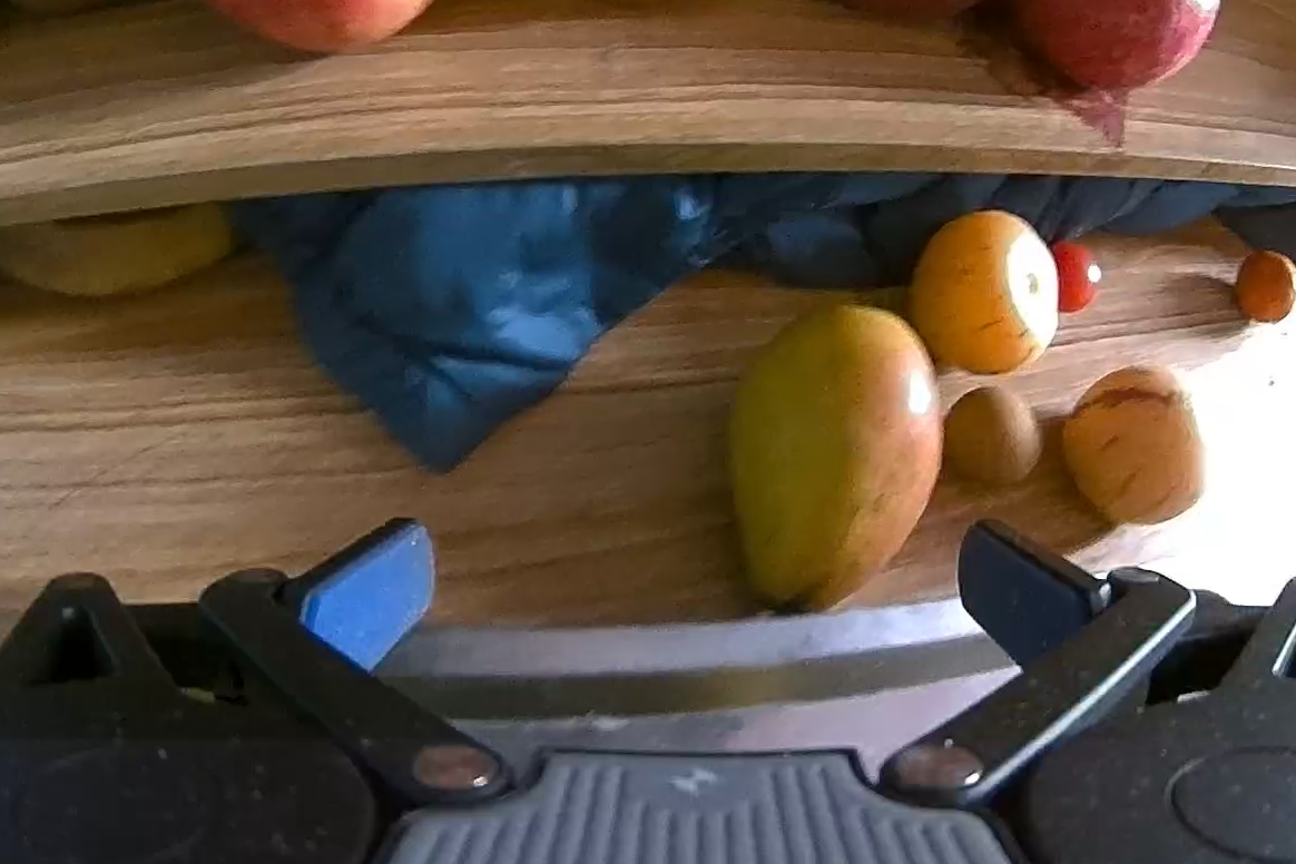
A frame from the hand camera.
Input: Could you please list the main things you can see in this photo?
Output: Fruits, blue cloth, wooden shelves, gripper
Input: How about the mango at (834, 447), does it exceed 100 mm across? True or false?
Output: False
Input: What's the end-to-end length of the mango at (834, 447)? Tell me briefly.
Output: The overall length of the mango at (834, 447) works out to 71 mm.
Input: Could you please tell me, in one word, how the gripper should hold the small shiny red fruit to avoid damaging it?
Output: Gently
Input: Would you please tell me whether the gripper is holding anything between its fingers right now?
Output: No, it's empty.
